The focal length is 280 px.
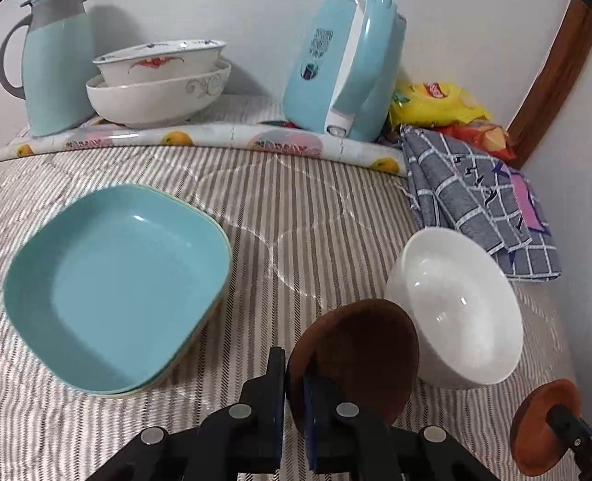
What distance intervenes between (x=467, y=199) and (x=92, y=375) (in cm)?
33.3

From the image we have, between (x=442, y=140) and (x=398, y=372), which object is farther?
(x=442, y=140)

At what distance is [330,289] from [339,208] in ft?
0.317

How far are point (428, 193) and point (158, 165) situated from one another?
290 mm

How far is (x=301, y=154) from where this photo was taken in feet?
1.030

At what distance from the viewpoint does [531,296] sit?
0.276 meters

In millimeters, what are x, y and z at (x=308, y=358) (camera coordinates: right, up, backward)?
(5, -43, -96)

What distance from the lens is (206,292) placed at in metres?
0.170

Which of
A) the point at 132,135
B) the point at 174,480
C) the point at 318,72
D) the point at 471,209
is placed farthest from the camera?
the point at 318,72

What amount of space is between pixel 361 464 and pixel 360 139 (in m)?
0.358

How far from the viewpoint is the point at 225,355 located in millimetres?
163

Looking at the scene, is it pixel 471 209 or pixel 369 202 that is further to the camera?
pixel 369 202

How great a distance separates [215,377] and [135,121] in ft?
0.940

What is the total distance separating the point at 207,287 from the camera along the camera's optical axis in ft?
0.565

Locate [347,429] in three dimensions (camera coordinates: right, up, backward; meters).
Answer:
(0.015, -0.052, -0.065)

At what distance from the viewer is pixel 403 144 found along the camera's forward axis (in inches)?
12.38

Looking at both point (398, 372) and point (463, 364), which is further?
point (463, 364)

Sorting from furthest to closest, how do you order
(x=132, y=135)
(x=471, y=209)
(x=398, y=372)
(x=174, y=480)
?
(x=132, y=135) → (x=471, y=209) → (x=398, y=372) → (x=174, y=480)

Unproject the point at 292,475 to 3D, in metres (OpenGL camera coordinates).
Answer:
(-0.001, -0.133, -0.120)

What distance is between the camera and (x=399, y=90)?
38.5 cm

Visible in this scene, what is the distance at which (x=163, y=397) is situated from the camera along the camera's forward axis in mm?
135

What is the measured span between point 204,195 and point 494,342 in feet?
0.907

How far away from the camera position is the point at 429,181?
0.278 m
